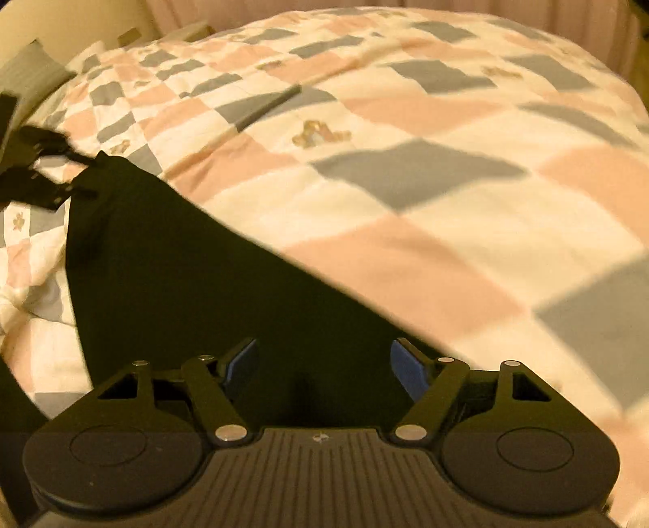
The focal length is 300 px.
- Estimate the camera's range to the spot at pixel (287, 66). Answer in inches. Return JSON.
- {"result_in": 17}
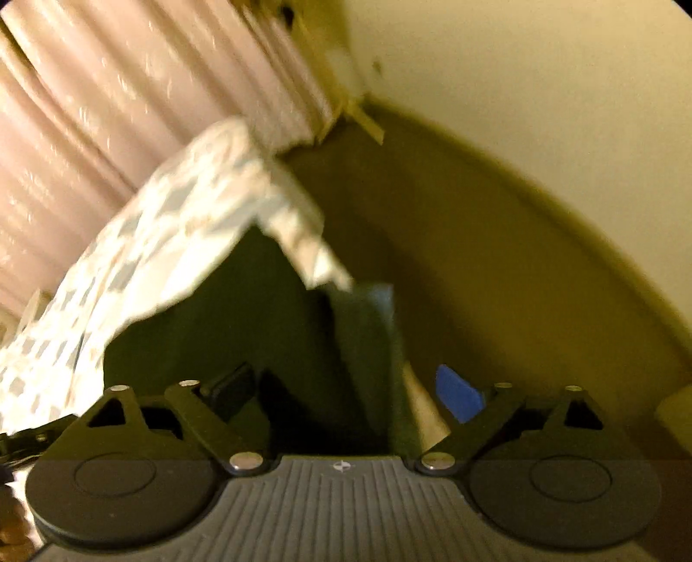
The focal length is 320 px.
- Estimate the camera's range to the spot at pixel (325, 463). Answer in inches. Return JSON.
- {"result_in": 2}
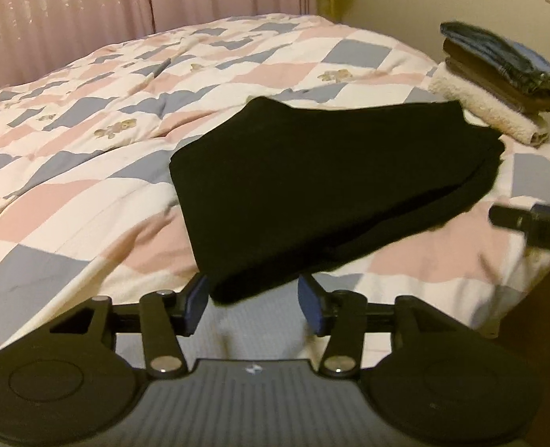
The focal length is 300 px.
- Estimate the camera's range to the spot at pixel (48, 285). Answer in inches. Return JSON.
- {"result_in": 9}
